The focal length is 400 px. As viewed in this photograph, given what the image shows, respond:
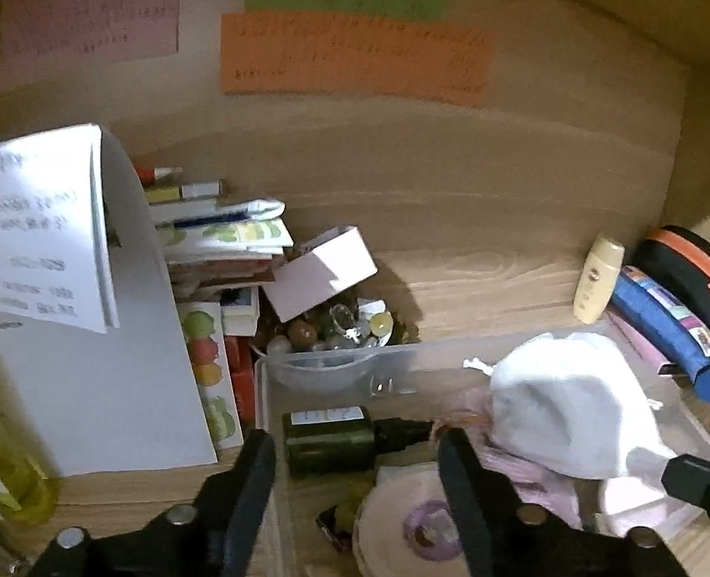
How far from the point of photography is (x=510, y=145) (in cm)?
32.5

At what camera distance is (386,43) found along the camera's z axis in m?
0.257

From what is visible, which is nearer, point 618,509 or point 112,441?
point 618,509

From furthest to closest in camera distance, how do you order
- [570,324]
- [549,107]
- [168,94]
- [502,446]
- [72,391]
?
1. [570,324]
2. [549,107]
3. [168,94]
4. [72,391]
5. [502,446]

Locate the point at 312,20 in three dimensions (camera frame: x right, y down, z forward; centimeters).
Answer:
(-3.0, -19.3, 23.5)

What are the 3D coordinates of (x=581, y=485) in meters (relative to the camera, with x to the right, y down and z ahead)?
(0.127, 0.106, 0.174)

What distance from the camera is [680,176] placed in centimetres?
37.3

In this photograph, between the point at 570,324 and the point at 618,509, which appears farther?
the point at 570,324

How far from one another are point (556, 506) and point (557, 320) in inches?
11.80

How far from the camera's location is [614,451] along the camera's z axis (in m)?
0.155

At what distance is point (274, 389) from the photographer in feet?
0.734

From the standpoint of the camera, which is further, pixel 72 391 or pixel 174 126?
pixel 174 126

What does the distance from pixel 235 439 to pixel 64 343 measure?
131 mm

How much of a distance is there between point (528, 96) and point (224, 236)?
0.286 meters

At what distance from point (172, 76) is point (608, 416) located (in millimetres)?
334

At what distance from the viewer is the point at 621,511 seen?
165 mm

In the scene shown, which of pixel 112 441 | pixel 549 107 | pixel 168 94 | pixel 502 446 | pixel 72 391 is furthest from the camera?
pixel 549 107

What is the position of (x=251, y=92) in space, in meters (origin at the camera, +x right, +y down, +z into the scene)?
(-0.072, -0.141, 0.251)

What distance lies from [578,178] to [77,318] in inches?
16.94

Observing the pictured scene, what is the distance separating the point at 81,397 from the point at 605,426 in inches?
11.10

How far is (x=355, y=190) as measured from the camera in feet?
1.016

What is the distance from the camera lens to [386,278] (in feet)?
1.165

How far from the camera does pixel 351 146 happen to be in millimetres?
291
